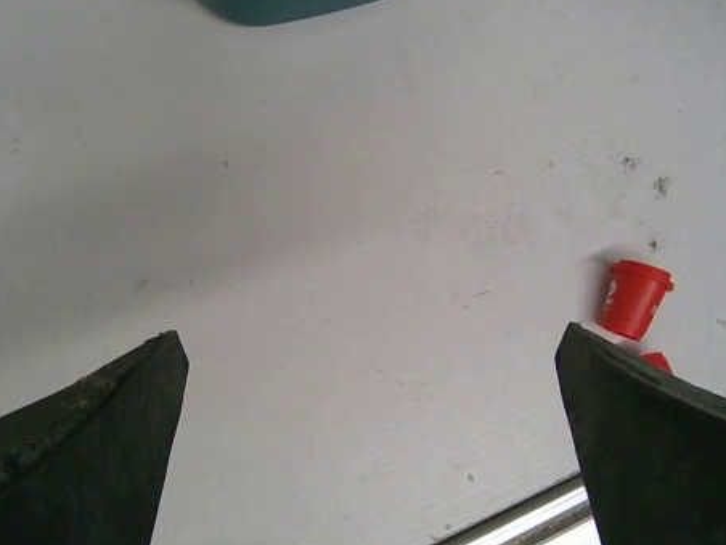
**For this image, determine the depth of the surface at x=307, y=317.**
0.361 metres, roughly.

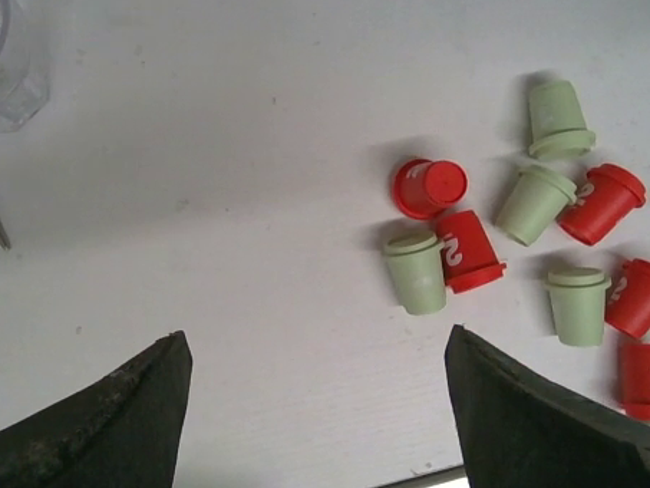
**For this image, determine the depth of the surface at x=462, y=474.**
0.354 metres, roughly.

